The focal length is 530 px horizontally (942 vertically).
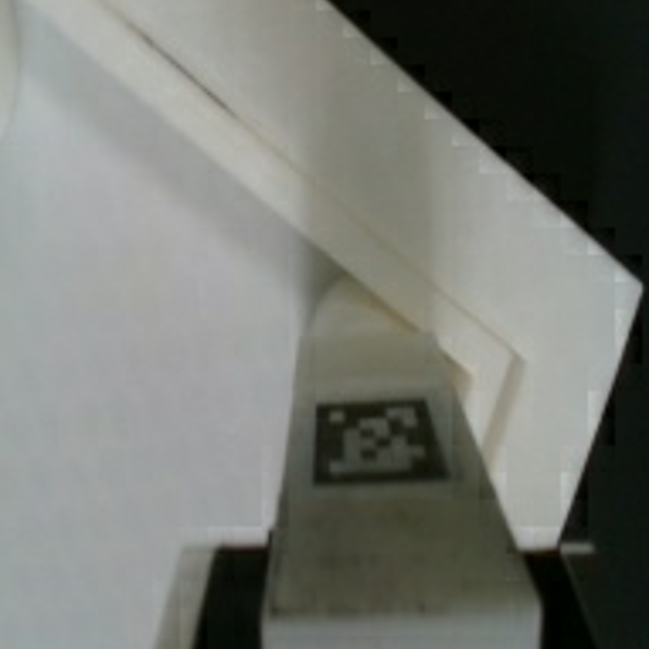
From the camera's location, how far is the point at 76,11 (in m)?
0.114

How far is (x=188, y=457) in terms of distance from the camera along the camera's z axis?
15.8 cm

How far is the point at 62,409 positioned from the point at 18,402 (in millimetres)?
12

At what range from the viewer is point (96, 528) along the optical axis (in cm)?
16.2

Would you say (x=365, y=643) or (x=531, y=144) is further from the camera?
(x=531, y=144)

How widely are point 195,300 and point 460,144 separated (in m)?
0.076

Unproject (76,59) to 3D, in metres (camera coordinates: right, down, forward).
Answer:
(-0.063, -0.038, 0.140)

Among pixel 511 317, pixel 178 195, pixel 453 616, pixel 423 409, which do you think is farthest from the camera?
pixel 178 195

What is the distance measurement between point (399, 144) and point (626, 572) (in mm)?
111

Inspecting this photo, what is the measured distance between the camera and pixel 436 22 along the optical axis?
0.138 metres

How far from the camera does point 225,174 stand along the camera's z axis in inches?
5.69

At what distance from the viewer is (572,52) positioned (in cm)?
13.8

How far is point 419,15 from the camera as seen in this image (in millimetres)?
137

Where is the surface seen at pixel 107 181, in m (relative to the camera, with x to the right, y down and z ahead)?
(-0.058, -0.021, 0.145)

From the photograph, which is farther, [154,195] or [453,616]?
[154,195]

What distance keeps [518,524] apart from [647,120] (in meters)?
0.071

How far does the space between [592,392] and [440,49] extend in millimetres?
61

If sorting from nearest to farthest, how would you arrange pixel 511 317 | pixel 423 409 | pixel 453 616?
1. pixel 453 616
2. pixel 423 409
3. pixel 511 317

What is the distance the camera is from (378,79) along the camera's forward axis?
4.49 inches

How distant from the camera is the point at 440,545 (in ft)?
0.219

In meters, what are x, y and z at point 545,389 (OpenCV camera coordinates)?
(0.053, 0.009, 0.126)

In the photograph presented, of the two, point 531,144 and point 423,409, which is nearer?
point 423,409
